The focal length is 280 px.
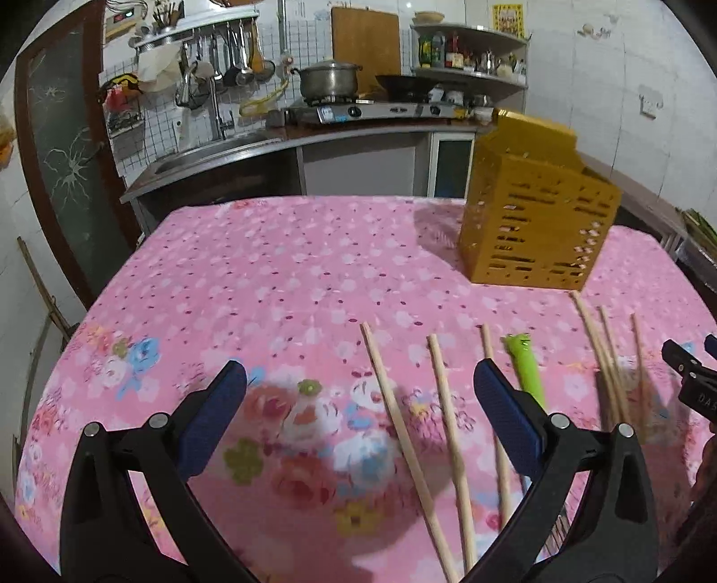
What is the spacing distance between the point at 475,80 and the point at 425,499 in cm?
213.9

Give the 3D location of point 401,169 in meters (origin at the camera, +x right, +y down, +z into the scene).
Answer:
(0.194, -0.523, 1.166)

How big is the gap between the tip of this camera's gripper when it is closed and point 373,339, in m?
0.08

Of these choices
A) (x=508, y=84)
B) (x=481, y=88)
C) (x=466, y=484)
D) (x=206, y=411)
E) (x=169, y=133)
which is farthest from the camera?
(x=481, y=88)

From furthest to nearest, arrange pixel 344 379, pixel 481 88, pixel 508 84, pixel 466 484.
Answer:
pixel 481 88, pixel 508 84, pixel 344 379, pixel 466 484

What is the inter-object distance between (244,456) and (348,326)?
12.7 cm

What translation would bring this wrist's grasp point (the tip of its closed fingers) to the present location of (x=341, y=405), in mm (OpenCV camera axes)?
(-11, 43, 38)

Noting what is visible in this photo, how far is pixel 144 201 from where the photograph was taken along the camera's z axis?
2.218ft

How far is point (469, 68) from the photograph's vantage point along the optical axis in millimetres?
1195

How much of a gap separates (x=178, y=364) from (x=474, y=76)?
71.49 inches

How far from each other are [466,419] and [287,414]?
0.383 ft

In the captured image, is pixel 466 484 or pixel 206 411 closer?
pixel 206 411

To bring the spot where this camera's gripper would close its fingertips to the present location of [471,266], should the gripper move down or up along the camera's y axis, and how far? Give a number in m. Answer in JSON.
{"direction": "up", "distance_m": 0.054}

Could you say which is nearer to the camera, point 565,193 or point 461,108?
point 565,193

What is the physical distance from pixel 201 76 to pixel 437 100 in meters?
1.33

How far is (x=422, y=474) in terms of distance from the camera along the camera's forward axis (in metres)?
0.13

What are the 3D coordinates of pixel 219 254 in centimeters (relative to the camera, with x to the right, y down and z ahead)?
(-16.7, -3.7, 30.2)

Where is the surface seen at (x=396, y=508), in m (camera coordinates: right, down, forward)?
(0.021, 0.124, 0.116)

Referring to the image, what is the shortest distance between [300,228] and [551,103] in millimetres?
1779

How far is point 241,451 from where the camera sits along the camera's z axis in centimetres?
14.0

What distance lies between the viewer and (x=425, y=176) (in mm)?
1194

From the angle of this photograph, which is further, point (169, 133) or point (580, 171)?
point (169, 133)

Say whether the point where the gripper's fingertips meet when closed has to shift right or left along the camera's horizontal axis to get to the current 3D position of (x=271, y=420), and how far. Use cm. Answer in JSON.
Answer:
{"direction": "left", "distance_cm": 5.6}

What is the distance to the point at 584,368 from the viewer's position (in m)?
0.17

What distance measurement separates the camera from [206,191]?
817 millimetres

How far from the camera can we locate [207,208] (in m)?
0.40

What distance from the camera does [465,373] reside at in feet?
0.60
